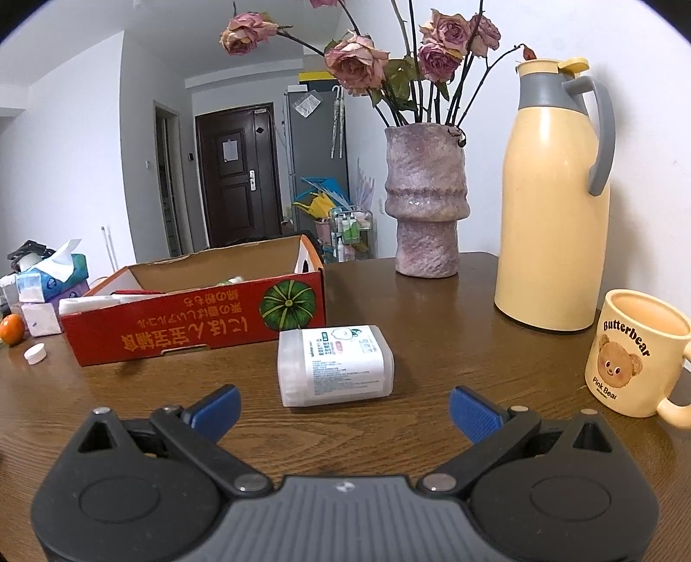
Operator: What's the camera depth reading for the box near <194, 329> (centimeters)? Say it as you would aloud.
Robot: Thirty centimetres
Operator: What's the camera depth reading for pixel <370, 107> (centimeters)? Say it as you would aloud.
Robot: One hundred sixty-three centimetres
Operator: What's the camera depth reading for the white plastic container near <335, 365> (centimeters)? Say it as you would aloud.
Robot: Twenty-two centimetres
Operator: What's the camera depth reading for pixel <245, 81> (centimeters)? Say it as you would aloud.
Robot: Three hundred forty-six centimetres
Operator: What's the camera depth reading for pixel <75, 237> (centimeters)? Say it as you would aloud.
Robot: Two hundred five centimetres
